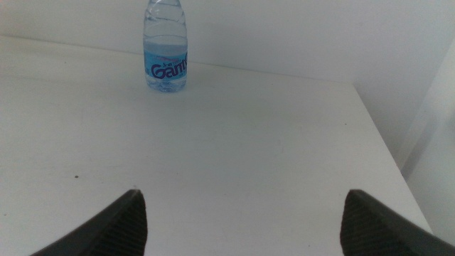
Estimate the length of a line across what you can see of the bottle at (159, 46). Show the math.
True size ≈ 6.4 cm
Opposite edges: (143, 46), (187, 46)
Size in the image = 187 − 143 = 44 px
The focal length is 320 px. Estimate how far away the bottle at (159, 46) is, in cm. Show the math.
Depth = focal length × true size ÷ size in the image = 320 × 6.4 ÷ 44 = 46.5 cm
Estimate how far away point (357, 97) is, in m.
0.60
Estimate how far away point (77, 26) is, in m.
0.63
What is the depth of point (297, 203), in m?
0.34
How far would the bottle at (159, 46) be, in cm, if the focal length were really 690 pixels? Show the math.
Depth = focal length × true size ÷ size in the image = 690 × 6.4 ÷ 44 = 100.4 cm
